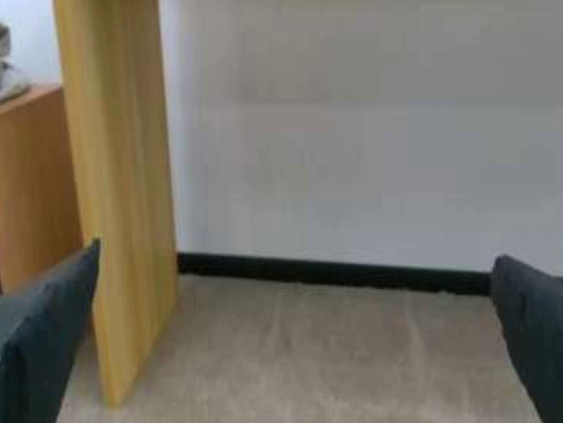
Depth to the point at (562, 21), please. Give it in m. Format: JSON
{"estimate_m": 1.15}
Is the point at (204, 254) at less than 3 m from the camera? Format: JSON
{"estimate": true}
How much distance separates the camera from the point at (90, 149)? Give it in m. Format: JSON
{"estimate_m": 0.85}
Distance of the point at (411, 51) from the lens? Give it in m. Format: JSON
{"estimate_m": 1.21}
